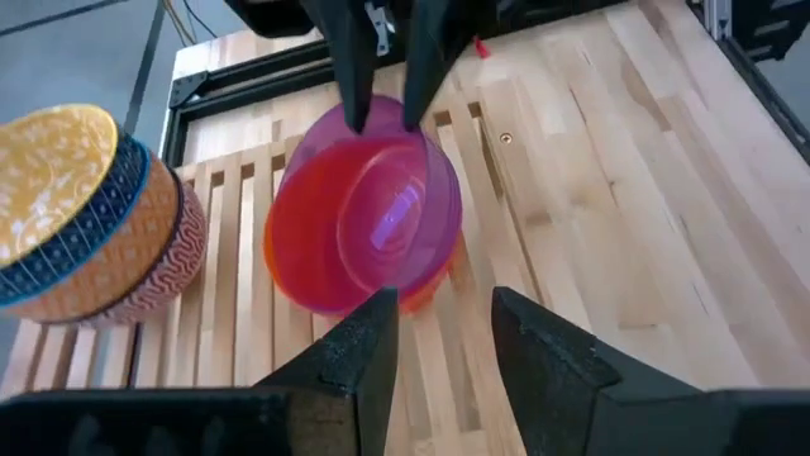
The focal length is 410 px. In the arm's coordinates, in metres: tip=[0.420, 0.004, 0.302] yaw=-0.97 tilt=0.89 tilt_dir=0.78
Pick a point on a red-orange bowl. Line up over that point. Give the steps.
Red-orange bowl: pixel (291, 253)
Going straight down, the gripper lands at: (482, 387)
Error right in the picture: about -0.104 m
Error up in the picture: about 0.073 m
Picture right, in the arm's axes = (cos(yaw), sin(yaw)) = (cos(-0.97), sin(-0.97)) = (0.565, -0.825)
Picture up, in the arm's axes = (-sin(yaw), cos(yaw)) = (0.825, 0.565)
Move = error right * picture right + error up * picture up = -0.104 * (0.565, -0.825) + 0.073 * (0.825, 0.565) = (0.001, 0.127) m
New position = tip + move = (0.420, 0.004) + (0.001, 0.127) = (0.421, 0.131) m
Distance to move = sqrt(0.001^2 + 0.127^2) = 0.127 m
Already lined up (within 0.02 m)? 0.127 >= 0.02, so no
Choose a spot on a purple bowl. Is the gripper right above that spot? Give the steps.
Purple bowl: pixel (379, 202)
Going straight down, the gripper lands at: (482, 387)
Error right in the picture: about -0.054 m
Error up in the picture: about 0.112 m
Picture right, in the arm's axes = (cos(yaw), sin(yaw)) = (cos(-0.97), sin(-0.97)) = (0.565, -0.825)
Picture up, in the arm's axes = (-sin(yaw), cos(yaw)) = (0.825, 0.565)
Move = error right * picture right + error up * picture up = -0.054 * (0.565, -0.825) + 0.112 * (0.825, 0.565) = (0.062, 0.108) m
New position = tip + move = (0.420, 0.004) + (0.062, 0.108) = (0.482, 0.112) m
Distance to move = sqrt(0.062^2 + 0.108^2) = 0.125 m
Lined up (within 0.02 m)? 0.125 >= 0.02, so no
